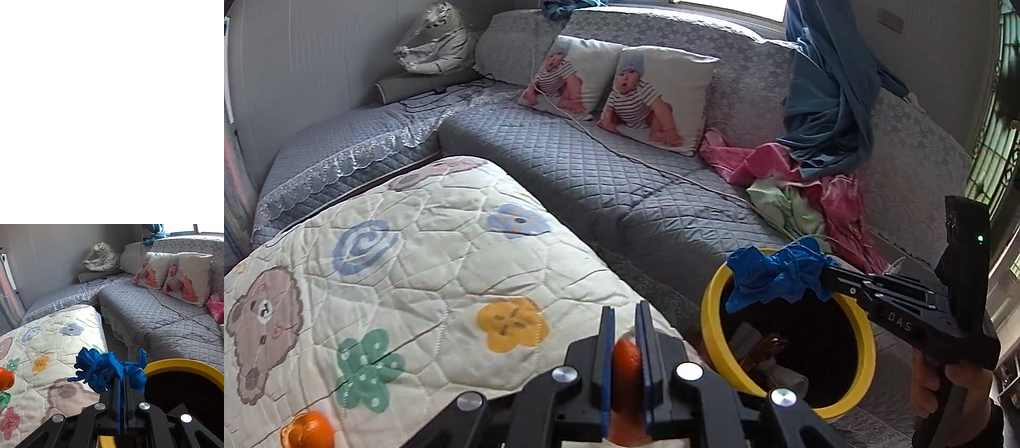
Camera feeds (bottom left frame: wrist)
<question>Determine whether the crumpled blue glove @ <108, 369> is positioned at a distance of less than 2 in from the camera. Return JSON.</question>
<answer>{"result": false}</answer>
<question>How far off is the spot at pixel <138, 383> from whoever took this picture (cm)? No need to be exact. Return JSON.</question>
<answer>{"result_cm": 12}</answer>
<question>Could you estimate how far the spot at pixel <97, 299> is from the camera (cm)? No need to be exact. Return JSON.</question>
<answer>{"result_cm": 142}</answer>
